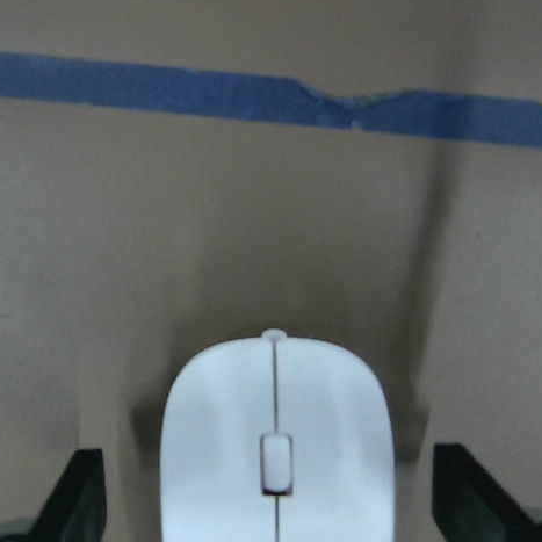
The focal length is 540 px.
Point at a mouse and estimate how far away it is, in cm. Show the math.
Position in the image: (277, 436)
Endpoints: (161, 435), (391, 435)
Span in pixels = 391 - 161 = 230 px
True span ~ 5.5 cm
Depth = focal length * true span / span in pixels = 540 * 5.5 / 230 = 12.9 cm
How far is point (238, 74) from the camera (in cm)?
12.0
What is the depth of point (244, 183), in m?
0.13
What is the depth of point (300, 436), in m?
0.13
